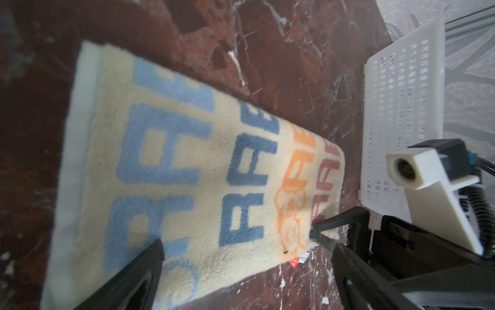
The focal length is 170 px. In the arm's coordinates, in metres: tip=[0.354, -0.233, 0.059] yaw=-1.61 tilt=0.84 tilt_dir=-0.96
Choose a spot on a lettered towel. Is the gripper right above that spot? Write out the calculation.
Lettered towel: at (184, 168)
Where the gripper would land: (214, 235)
Gap right in the image: about -0.022 m
Gap up in the image: about 0.043 m
Image right, in the arm's axes = (cos(yaw), sin(yaw)) = (cos(-1.61), sin(-1.61)) = (-0.039, -0.999)
Image up, in the arm's axes = (-sin(yaw), cos(yaw)) = (0.999, -0.039)
Move = gap right * image right + gap up * image up = -0.022 * (-0.039, -0.999) + 0.043 * (0.999, -0.039) = (0.044, 0.020) m
New position = tip + move = (0.354, -0.233) + (0.044, 0.020) = (0.398, -0.213) m
Distance to move = sqrt(0.044^2 + 0.020^2) = 0.048 m
Lined up (within 0.02 m)? 0.048 >= 0.02, so no
